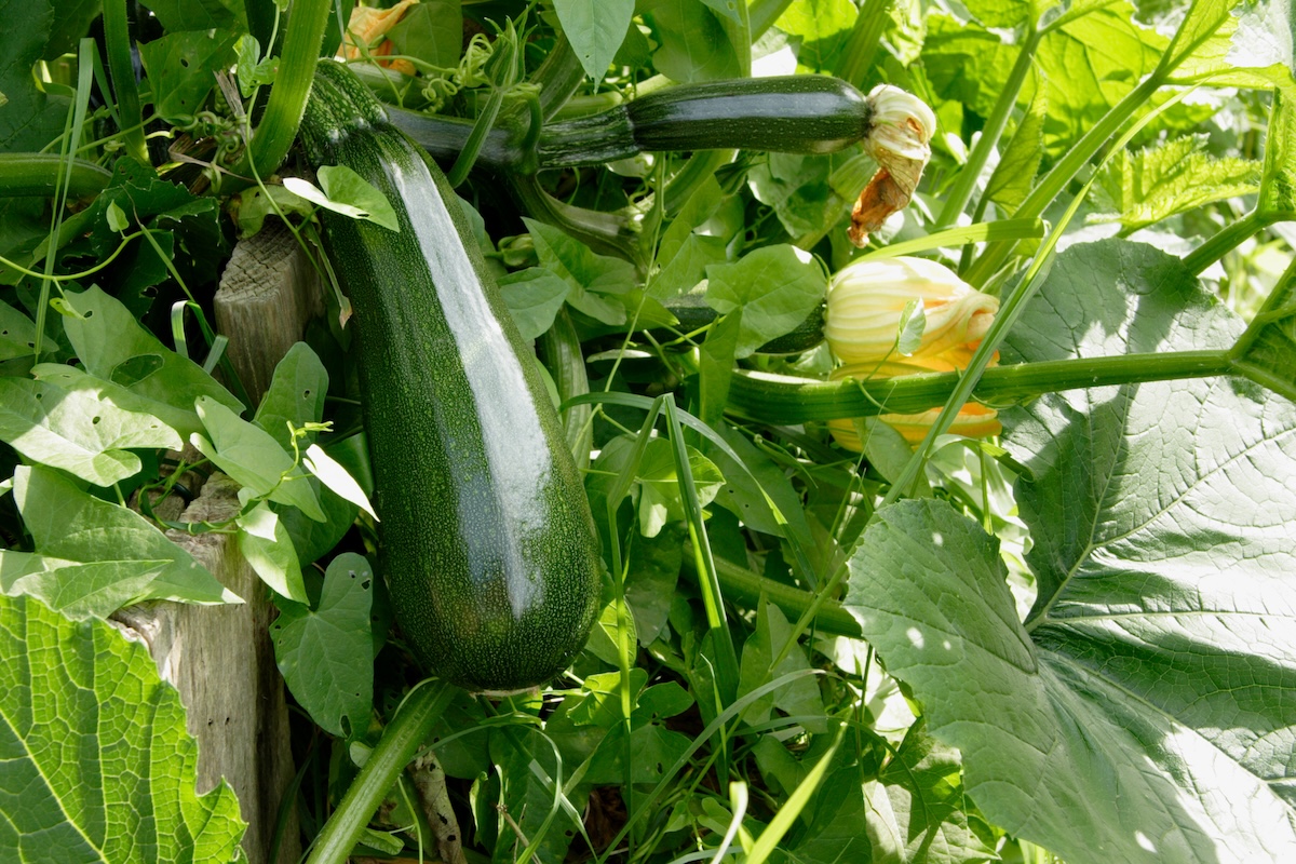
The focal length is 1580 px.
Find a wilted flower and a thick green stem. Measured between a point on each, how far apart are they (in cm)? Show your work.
Wilted flower: at (879, 333), depth ≈ 78.5 cm
Thick green stem: at (939, 387), depth ≈ 74.9 cm
Offset in the image plane ≈ 3.6 cm
Depth offset = 78.5 − 74.9 = 3.6 cm
Total distance = √(offset in the image plane² + depth offset²) = √(3.6² + 3.6²) = 5.1 cm
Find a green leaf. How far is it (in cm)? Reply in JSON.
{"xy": [106, 545], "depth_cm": 56.0}
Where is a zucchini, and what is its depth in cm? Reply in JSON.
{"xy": [453, 423], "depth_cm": 64.3}
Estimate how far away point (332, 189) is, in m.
0.633
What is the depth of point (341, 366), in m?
0.722
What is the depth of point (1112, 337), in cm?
76.1
